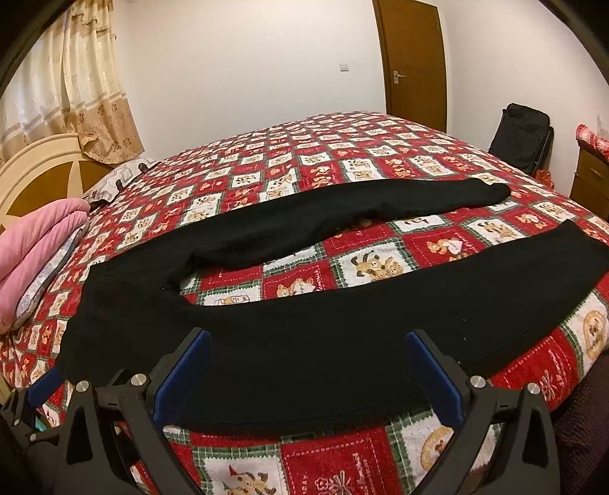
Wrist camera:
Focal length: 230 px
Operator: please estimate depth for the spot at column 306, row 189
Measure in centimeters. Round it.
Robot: 45 centimeters
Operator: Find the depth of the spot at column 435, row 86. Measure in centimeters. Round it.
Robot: 177 centimeters
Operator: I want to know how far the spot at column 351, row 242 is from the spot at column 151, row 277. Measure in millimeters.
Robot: 287 millimeters
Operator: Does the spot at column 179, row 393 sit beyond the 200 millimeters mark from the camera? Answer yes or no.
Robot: no
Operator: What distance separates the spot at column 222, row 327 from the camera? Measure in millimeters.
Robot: 219 millimeters
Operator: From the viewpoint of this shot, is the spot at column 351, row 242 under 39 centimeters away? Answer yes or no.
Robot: yes
